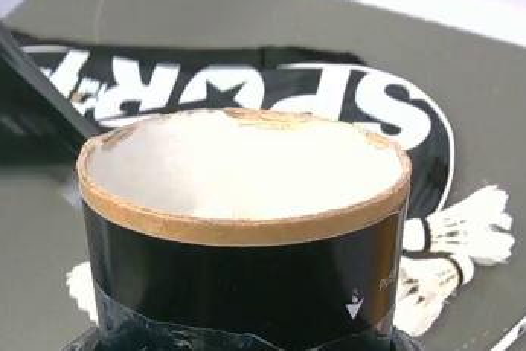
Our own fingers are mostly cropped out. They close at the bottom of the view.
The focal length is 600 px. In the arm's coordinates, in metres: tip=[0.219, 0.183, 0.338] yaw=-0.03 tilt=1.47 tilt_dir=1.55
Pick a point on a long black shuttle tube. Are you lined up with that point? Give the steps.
Long black shuttle tube: pixel (244, 270)
Spot straight below the gripper: (251, 340)
Error right in the image ≈ 0.007 m
Error up in the image ≈ -0.015 m (measured parallel to the ground, though from here the point appears above the landing spot)
Image right, in the arm's axes = (cos(yaw), sin(yaw)) = (cos(-0.03), sin(-0.03)) = (1.000, -0.030)
Image up, in the arm's axes = (-sin(yaw), cos(yaw)) = (0.030, 1.000)
Move = error right × image right + error up × image up = 0.007 × (1.000, -0.030) + (-0.015) × (0.030, 1.000) = (0.007, -0.015) m
New position = tip + move = (0.219, 0.183) + (0.007, -0.015) = (0.226, 0.168) m
Length of the move = √(0.007² + (-0.015)²) = 0.017 m
Lined up (within 0.02 m)? 0.017 < 0.02, so yes
